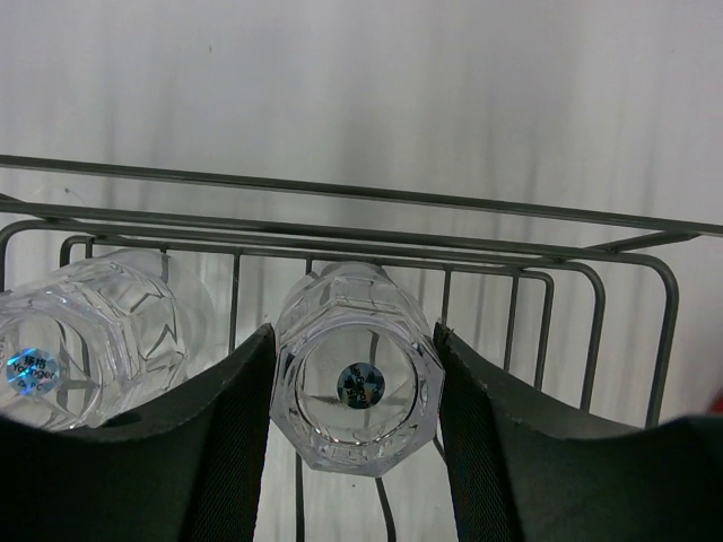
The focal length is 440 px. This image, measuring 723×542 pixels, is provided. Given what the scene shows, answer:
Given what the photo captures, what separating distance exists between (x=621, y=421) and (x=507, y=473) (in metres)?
0.197

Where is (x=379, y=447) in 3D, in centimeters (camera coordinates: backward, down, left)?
(-13.0, 5.2, -0.6)

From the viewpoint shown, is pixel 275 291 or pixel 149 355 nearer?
pixel 149 355

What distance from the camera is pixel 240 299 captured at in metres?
0.206

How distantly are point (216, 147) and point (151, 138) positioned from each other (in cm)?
2.9

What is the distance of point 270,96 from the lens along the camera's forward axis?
20.1 centimetres

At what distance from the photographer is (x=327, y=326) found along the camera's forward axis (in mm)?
124

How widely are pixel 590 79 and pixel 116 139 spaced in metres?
0.224

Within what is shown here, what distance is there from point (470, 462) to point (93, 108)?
8.26 inches

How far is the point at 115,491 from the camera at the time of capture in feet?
0.175

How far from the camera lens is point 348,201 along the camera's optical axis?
0.207 meters

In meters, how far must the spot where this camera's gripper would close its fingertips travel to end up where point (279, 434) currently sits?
0.095

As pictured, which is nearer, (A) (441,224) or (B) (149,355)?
(B) (149,355)

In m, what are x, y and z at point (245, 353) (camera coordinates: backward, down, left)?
(-0.116, 0.021, 0.030)

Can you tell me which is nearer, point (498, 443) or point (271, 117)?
point (498, 443)

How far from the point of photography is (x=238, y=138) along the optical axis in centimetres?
20.2

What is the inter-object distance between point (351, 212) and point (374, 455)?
0.114m

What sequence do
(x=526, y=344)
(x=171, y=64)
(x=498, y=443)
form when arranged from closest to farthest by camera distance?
(x=498, y=443), (x=171, y=64), (x=526, y=344)

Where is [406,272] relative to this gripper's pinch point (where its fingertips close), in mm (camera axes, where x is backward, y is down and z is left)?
(-64, -20, -24)

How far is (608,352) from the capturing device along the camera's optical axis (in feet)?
0.738

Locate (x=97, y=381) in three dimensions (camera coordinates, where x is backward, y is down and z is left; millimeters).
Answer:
(-118, 29, 70)

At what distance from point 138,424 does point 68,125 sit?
18.1 cm

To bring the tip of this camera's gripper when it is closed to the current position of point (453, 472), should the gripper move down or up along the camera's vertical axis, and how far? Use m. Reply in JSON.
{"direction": "down", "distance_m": 0.032}

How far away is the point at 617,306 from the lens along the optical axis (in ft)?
0.732

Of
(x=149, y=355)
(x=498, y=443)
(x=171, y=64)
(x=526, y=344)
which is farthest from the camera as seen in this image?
(x=526, y=344)

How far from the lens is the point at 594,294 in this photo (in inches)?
8.72

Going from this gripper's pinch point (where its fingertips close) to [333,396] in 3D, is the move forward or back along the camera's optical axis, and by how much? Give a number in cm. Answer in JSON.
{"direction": "back", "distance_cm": 1.9}
